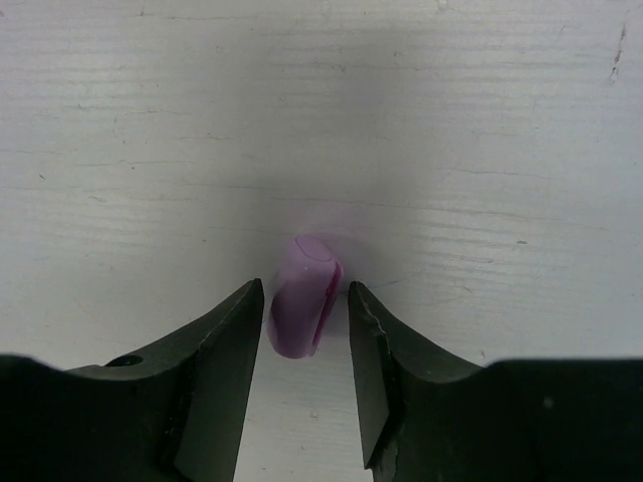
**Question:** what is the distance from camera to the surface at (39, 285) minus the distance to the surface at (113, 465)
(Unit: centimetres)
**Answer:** 11.9

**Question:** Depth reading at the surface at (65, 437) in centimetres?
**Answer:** 4.1

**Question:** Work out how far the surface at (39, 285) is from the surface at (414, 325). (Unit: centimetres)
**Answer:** 16.0

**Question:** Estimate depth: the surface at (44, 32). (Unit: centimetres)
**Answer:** 13.0

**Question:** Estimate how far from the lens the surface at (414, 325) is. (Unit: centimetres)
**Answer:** 15.3

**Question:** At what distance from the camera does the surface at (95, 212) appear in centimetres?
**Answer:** 15.2

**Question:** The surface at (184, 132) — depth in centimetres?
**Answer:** 13.7

